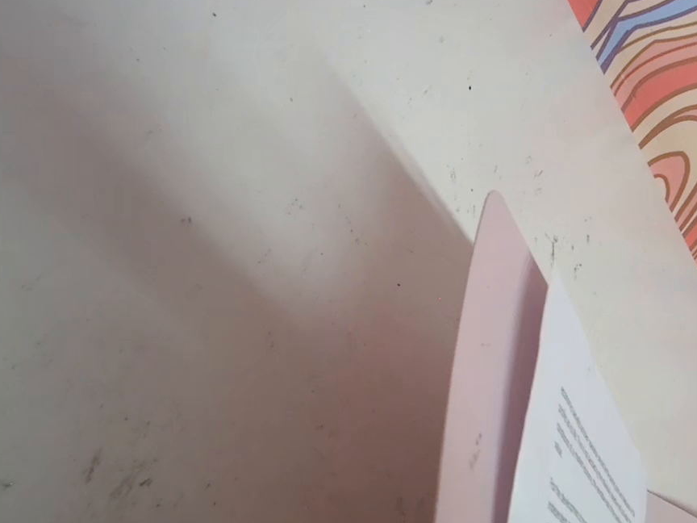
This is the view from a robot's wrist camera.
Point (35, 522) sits 11.9 centimetres from the camera.
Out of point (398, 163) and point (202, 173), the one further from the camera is point (398, 163).
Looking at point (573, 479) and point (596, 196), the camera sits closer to point (573, 479).
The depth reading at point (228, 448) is 14.7 centimetres.
